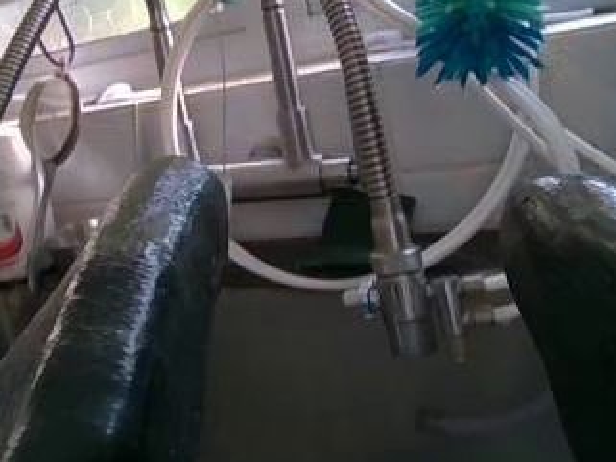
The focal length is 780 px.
**Question:** distance camera the spot at (599,41)
[inches] Leave out the unit.
**Answer:** 17.9

**Question:** Is the spot at (204,137) set back farther from the camera than the spot at (536,200)? Reply YES or NO.
**Answer:** YES

**Question:** Which one's nearer, the spot at (137,286) or the spot at (256,177)?
**Answer:** spot at (137,286)

**Question:** How far is the spot at (96,324) from me, looking through this camera, in inches? Leave out the unit.
**Answer:** 2.4

**Question:** Range to the spot at (526,225), in inches? Leave out the unit.
**Answer:** 3.7

